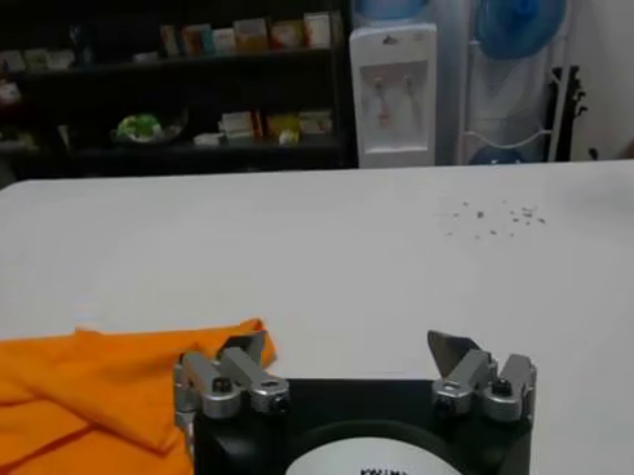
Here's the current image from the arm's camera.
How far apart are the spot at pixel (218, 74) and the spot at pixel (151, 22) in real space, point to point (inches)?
14.6 in
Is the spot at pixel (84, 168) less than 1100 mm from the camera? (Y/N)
N
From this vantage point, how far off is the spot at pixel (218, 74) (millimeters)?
2008 mm
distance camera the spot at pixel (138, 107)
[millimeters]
2183 mm
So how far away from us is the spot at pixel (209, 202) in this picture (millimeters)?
657 mm
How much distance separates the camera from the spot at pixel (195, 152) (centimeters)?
194.1 cm
